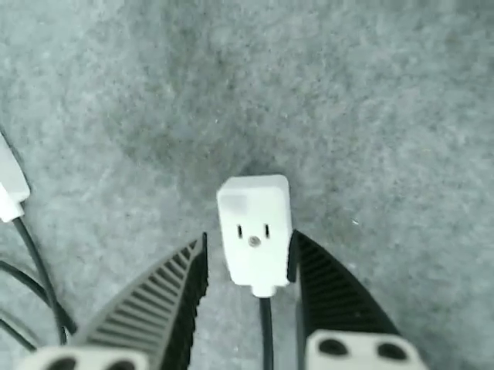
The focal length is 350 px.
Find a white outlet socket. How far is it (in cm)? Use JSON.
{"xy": [255, 223], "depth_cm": 16.5}
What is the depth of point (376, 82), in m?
0.15
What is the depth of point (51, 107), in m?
0.18
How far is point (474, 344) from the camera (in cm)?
17.9
